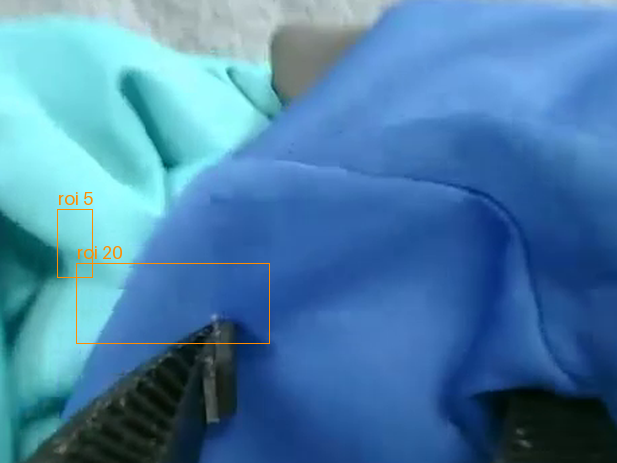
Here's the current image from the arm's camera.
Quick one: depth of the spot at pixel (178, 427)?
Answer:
around 9.8 centimeters
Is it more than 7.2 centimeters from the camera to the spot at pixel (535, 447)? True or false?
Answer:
true
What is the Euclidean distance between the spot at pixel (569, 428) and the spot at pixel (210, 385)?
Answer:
around 6.0 centimeters
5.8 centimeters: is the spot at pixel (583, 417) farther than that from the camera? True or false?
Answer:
true
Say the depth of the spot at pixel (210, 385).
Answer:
around 11.3 centimeters
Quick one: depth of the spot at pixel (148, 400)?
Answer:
around 10.2 centimeters
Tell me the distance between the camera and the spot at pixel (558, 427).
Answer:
around 9.7 centimeters
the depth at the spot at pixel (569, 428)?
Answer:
around 9.7 centimeters
